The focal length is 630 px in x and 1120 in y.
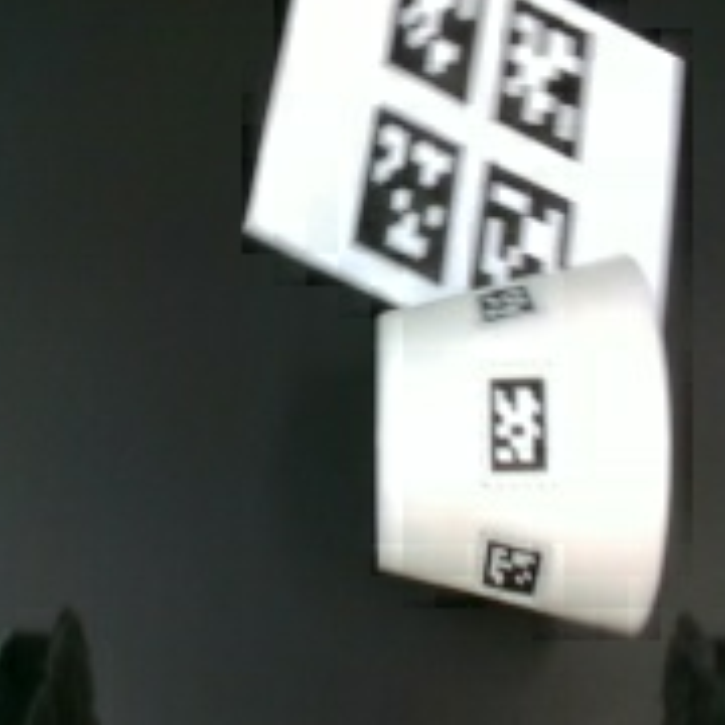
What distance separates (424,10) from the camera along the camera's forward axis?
35.2 cm

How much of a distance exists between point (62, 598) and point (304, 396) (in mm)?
117

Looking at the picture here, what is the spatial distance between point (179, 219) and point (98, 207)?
0.039 meters

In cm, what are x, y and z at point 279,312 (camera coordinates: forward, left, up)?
(31.1, 4.1, 1.4)

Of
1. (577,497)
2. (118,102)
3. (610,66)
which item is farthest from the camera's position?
(610,66)

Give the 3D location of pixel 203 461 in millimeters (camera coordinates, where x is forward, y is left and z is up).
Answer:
(294, 74, -26)

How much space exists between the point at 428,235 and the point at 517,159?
0.056 m

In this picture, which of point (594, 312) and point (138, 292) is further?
point (138, 292)

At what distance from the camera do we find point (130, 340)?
30.0cm

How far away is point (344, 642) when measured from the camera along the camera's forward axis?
28.6 centimetres

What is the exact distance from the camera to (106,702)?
0.270 m

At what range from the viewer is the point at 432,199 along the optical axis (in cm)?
33.1

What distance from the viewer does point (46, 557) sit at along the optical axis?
278mm

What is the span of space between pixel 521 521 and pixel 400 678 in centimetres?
8.1

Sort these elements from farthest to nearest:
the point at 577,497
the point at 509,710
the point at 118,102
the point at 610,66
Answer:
the point at 610,66 > the point at 118,102 > the point at 509,710 > the point at 577,497

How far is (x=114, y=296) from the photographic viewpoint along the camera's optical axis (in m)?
0.303

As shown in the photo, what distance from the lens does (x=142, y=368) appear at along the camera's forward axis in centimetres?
29.8

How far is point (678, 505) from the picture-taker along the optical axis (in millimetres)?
318

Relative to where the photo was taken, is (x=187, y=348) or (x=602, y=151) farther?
(x=602, y=151)

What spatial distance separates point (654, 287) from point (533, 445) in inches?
5.67

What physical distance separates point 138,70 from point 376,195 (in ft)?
0.423

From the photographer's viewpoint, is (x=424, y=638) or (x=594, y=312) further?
(x=424, y=638)

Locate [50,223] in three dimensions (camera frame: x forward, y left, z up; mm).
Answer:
(306, 152, 38)
